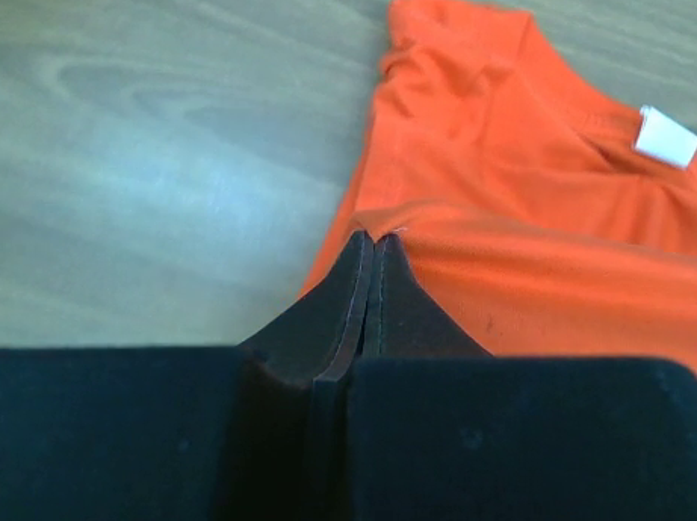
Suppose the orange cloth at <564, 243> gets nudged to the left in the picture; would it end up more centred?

yes

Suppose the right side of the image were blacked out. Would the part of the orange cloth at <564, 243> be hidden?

yes

